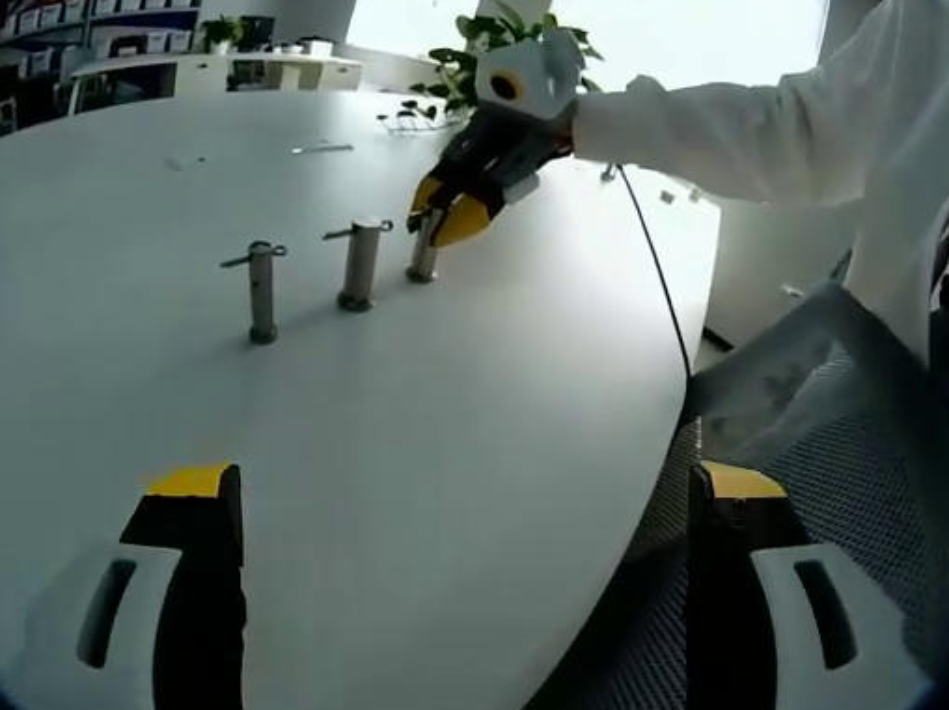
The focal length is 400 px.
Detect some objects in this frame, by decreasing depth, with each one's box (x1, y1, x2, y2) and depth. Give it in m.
1. green potted plant: [201, 15, 244, 56], 2.214 m
2. green potted plant: [378, 0, 602, 129], 0.777 m

